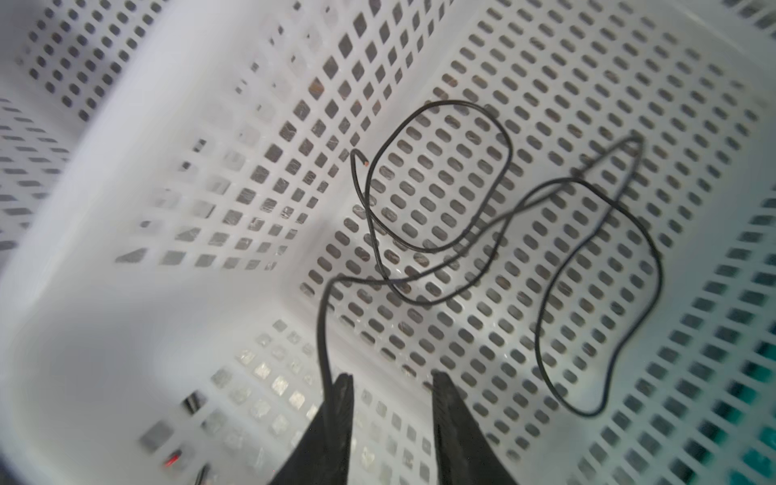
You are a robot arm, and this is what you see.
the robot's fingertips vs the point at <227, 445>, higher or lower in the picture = higher
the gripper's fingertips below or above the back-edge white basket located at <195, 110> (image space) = below
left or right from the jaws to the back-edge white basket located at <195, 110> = left
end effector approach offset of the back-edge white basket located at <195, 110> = 1.0 in
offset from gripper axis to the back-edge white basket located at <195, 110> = 2.3 in left / 3.2 in up
